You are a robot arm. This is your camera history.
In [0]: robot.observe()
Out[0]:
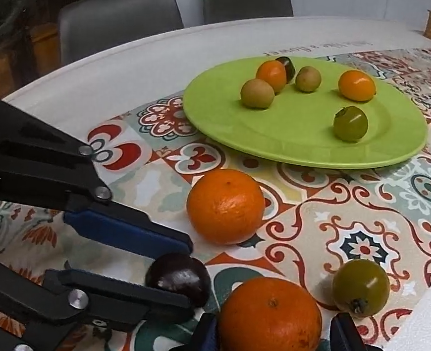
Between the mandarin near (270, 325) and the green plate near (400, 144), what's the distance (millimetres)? 176 mm
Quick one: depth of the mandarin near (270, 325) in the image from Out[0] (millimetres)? 93 mm
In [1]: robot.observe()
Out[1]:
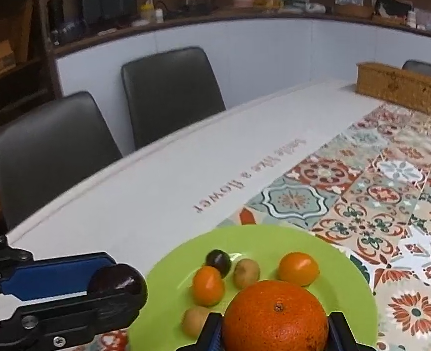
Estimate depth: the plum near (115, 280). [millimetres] 130 mm
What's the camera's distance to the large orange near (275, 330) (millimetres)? 91 mm
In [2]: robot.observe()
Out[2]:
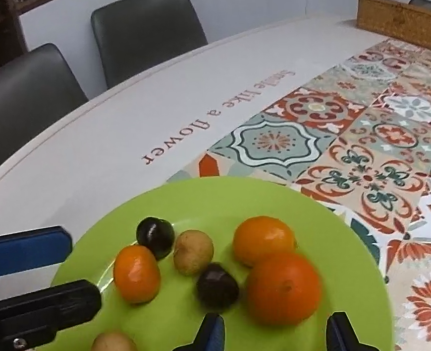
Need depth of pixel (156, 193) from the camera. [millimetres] 235 mm
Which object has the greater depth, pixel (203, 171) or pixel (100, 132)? pixel (100, 132)
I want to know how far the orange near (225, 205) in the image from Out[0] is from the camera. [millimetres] 143 mm
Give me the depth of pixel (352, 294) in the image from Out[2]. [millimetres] 148 mm
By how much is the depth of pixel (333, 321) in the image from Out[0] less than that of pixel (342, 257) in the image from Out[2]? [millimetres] 72 mm
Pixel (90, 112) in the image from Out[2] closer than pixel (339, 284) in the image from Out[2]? no
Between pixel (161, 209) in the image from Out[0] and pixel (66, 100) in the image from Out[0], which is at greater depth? pixel (66, 100) in the image from Out[0]
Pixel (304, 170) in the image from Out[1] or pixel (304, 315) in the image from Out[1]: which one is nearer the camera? pixel (304, 315) in the image from Out[1]
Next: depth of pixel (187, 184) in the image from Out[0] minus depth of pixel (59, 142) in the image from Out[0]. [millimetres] 65 mm
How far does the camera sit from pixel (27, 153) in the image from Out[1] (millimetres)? 755 mm
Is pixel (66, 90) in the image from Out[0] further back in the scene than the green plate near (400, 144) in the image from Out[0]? yes
